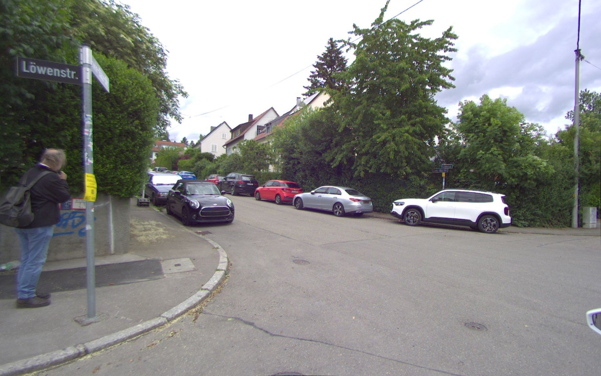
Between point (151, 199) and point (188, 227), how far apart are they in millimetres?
6002

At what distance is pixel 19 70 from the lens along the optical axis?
3.14m

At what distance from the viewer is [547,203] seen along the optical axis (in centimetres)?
1600

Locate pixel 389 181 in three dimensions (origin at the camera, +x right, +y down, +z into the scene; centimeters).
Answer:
(493, -45, 1756)

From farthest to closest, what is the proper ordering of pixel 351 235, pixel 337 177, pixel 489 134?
1. pixel 337 177
2. pixel 489 134
3. pixel 351 235

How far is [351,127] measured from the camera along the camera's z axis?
17.6 meters

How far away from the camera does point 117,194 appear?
589 centimetres

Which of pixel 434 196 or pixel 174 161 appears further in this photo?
pixel 174 161

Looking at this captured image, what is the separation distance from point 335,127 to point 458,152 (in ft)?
21.9

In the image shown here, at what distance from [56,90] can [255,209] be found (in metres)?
10.1

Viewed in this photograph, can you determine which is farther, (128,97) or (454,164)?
(454,164)

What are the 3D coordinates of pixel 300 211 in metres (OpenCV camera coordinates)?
(-0.13, 1.00, 15.42)

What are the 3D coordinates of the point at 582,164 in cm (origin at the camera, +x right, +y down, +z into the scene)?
(1477, -132, 1627)

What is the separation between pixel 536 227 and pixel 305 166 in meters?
13.9

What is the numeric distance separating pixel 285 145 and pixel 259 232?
15.8 metres

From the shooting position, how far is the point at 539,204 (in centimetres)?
1580

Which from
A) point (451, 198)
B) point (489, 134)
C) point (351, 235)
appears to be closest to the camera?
point (351, 235)

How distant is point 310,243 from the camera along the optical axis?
793 centimetres

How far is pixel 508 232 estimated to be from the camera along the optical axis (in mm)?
12103

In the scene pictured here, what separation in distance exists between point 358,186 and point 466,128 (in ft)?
21.7

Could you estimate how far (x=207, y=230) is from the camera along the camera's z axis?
9.40 metres

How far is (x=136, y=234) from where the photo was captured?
7789 millimetres

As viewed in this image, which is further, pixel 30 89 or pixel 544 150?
pixel 544 150
